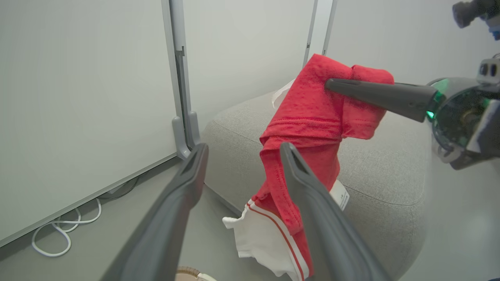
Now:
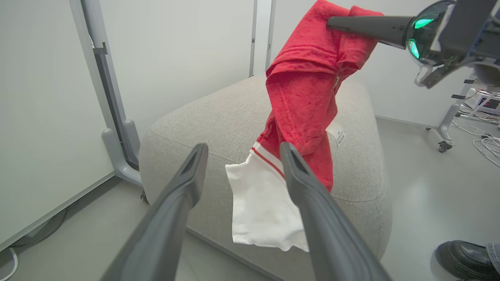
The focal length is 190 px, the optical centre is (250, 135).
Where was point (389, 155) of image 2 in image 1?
[446, 176]
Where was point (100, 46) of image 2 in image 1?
[180, 49]
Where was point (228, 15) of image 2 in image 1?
[286, 22]
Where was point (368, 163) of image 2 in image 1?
[410, 173]
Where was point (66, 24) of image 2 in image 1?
[159, 30]
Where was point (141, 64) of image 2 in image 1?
[207, 65]
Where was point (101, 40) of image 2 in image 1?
[181, 44]
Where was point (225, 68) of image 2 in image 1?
[277, 71]
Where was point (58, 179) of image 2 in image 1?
[137, 151]
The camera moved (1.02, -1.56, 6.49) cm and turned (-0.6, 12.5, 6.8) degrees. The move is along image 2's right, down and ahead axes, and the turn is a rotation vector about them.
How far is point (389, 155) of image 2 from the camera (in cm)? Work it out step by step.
Match in image 1: (446, 176)
Lens distortion: too large to triangulate
Estimated depth ≈ 95.6 cm
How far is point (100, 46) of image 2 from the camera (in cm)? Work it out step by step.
Match in image 1: (180, 49)
Lens distortion: too large to triangulate
Estimated depth ≈ 53.6 cm
